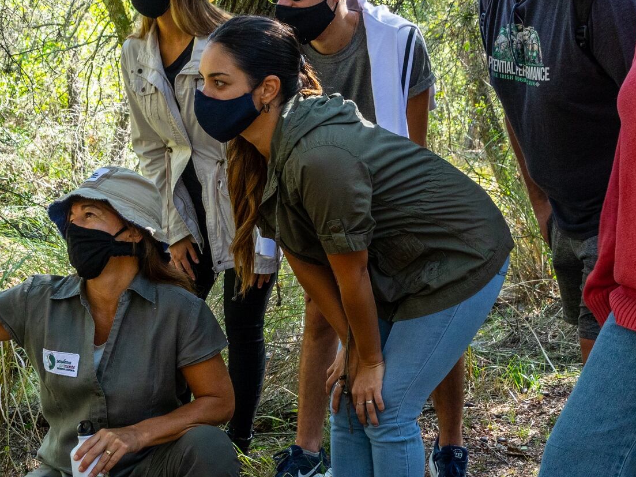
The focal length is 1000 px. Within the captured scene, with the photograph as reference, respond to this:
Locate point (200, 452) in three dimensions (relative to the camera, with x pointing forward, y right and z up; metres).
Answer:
(2.69, -0.32, -0.59)

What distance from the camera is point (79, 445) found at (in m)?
2.55

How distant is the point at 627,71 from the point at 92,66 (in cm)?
483

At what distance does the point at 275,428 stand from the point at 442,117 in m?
5.17

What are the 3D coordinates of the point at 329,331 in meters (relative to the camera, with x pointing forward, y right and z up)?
(3.44, 0.03, -0.32)

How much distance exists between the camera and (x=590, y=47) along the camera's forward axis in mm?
2716

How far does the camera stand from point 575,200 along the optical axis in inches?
116

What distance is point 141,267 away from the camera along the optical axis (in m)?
2.87

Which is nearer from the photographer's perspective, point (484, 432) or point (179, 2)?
point (179, 2)

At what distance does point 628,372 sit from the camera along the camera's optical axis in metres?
2.15

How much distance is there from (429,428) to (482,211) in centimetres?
175

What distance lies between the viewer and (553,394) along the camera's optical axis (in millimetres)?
4724

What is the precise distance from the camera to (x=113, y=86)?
26.2 feet

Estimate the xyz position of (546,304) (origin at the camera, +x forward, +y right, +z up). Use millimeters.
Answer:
(5871, 1292, -387)

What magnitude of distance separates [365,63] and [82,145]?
4.52 meters

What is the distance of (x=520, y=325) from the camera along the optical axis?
5606mm

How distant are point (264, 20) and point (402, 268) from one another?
0.79 meters

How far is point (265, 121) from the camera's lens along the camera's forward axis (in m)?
2.77

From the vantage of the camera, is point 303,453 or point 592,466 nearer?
point 592,466

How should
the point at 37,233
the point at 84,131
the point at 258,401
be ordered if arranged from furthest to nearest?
the point at 84,131 → the point at 37,233 → the point at 258,401

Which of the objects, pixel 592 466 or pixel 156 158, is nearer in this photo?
pixel 592 466

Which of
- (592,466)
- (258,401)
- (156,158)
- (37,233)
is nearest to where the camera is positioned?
(592,466)

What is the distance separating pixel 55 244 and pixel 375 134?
3122 millimetres
